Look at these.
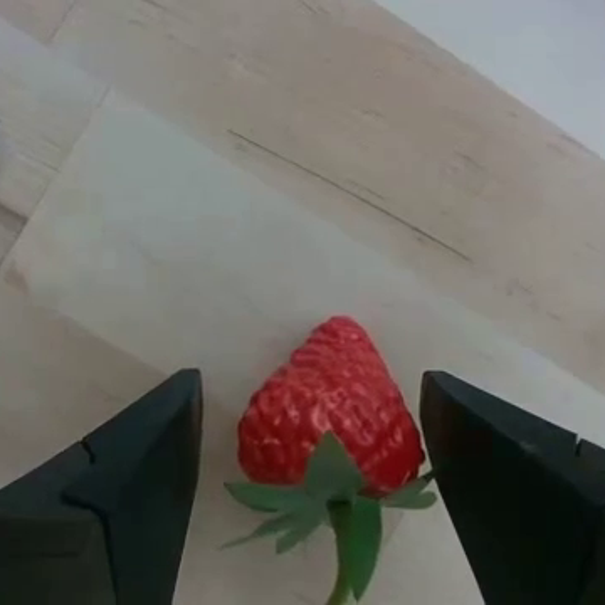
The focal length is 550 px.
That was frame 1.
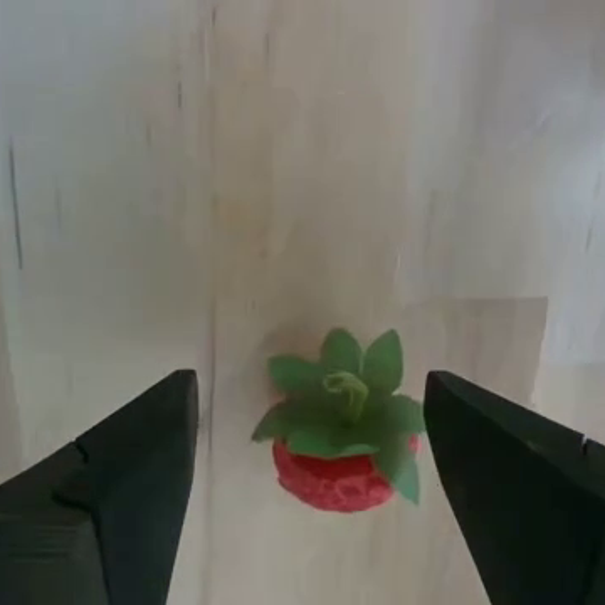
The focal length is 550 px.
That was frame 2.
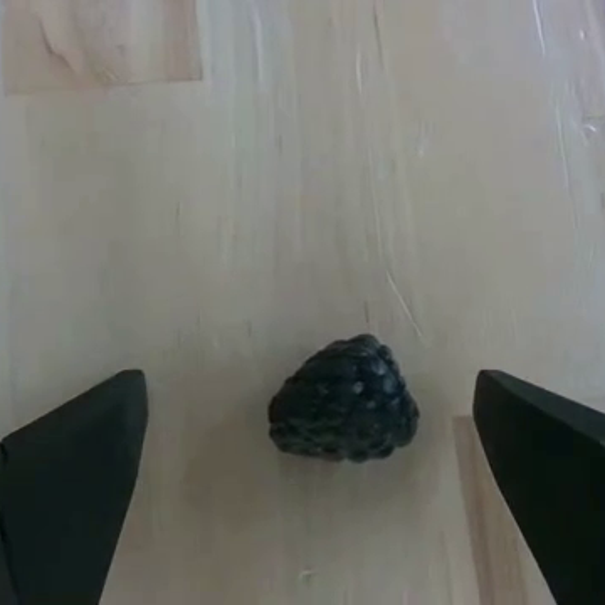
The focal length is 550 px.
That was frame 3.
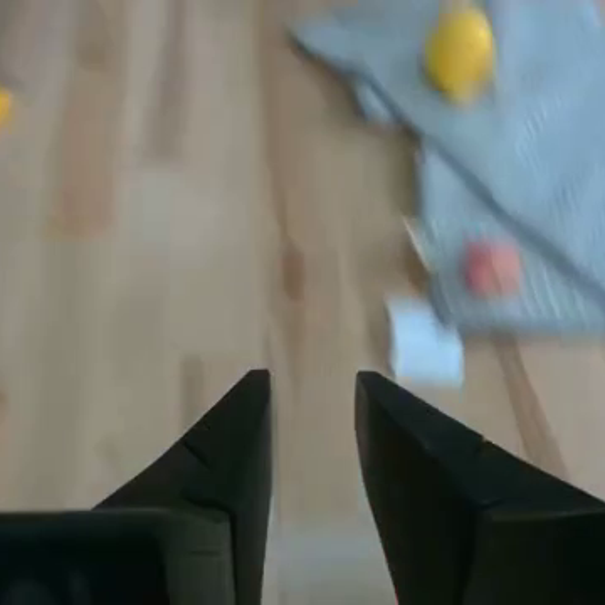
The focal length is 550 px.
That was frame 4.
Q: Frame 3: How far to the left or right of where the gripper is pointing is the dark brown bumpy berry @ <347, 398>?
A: 0.3 cm to the right
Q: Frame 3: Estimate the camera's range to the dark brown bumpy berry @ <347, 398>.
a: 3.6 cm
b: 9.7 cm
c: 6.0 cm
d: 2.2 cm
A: b
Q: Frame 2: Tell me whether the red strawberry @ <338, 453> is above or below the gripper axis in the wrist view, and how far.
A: 1.3 cm down
